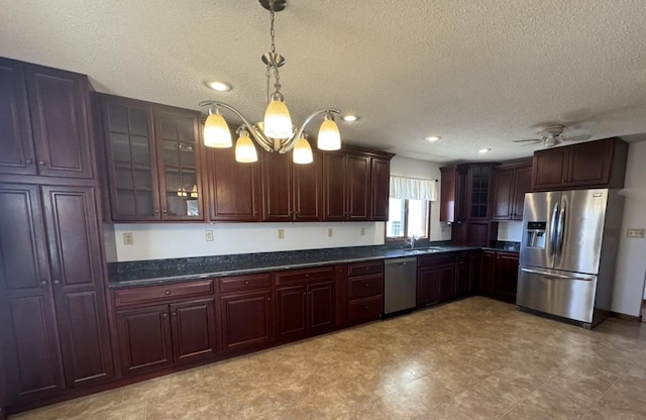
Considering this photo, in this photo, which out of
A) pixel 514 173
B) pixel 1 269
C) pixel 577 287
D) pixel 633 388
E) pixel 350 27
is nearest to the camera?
pixel 350 27

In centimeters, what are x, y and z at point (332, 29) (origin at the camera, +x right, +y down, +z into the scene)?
(5, -96, 134)

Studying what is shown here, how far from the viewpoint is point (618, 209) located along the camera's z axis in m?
3.44

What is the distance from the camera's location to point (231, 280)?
254cm

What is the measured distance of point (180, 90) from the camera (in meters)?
2.05

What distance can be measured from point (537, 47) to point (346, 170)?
7.40 ft

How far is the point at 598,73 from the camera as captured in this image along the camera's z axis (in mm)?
1705

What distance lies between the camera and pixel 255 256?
3.15 meters

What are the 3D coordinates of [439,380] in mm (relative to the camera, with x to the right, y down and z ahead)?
(1039, 1516, 2260)

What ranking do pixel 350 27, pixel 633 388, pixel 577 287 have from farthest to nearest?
pixel 577 287 > pixel 633 388 > pixel 350 27

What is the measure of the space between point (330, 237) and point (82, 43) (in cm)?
307

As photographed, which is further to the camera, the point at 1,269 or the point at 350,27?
the point at 1,269

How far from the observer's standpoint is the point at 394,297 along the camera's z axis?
3.62m

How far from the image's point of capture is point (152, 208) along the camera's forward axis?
242 cm

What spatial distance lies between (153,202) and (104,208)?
361mm

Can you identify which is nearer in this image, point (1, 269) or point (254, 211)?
point (1, 269)

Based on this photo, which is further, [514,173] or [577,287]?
[514,173]

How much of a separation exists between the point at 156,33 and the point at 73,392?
2708 millimetres

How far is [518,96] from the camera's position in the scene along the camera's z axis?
207 cm

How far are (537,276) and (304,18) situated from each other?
14.6ft

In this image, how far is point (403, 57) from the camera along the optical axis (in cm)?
157

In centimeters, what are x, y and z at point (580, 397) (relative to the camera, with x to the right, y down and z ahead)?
(208, 151, 205)

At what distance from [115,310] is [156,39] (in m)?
2.06
